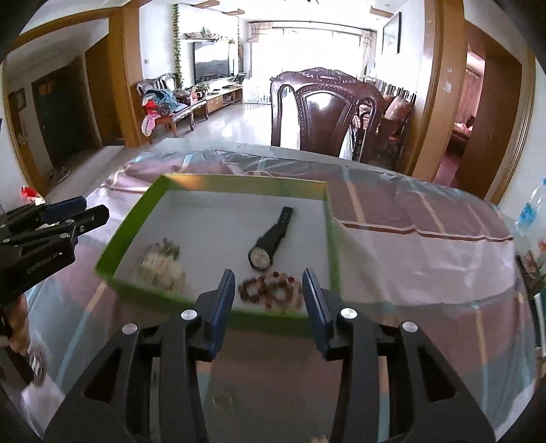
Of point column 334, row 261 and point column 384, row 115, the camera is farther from point column 384, row 115.
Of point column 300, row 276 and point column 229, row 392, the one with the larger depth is point column 300, row 276.
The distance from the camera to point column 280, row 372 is 18.2 centimetres.
